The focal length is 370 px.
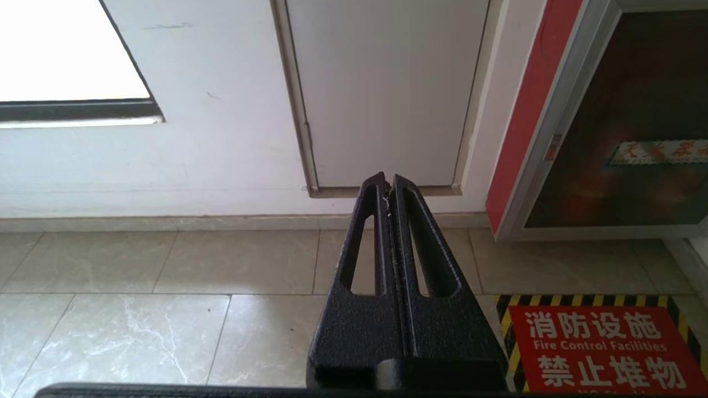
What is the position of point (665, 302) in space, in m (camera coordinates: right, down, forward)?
(1.041, 0.348, 1.214)

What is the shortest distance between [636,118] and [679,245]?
731mm

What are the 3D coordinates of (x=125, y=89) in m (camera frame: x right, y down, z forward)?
(-0.714, -0.343, 1.147)

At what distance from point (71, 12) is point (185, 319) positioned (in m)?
0.972

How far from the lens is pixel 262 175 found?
4.255 feet

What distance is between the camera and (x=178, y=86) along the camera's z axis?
105.1 centimetres

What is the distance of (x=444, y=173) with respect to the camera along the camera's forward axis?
1313mm

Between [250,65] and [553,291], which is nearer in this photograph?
[250,65]

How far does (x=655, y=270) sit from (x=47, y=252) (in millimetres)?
2319

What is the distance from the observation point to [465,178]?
4.229 feet

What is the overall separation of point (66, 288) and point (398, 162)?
4.310ft

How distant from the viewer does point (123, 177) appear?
1.323 meters

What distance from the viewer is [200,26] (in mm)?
924

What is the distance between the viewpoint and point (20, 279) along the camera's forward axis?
4.594 ft

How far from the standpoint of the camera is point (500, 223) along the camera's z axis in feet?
3.908

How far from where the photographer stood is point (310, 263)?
1.384 metres

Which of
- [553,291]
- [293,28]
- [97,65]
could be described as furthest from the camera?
[553,291]

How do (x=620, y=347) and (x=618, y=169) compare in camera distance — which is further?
(x=620, y=347)

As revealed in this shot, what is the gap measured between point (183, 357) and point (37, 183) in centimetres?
86.9

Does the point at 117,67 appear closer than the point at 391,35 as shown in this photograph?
No

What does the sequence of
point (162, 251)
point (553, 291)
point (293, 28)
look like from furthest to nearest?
1. point (162, 251)
2. point (553, 291)
3. point (293, 28)

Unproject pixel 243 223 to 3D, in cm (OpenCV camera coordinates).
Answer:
(-44.6, 9.9, 147.6)

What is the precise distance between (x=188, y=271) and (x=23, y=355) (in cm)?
55.2
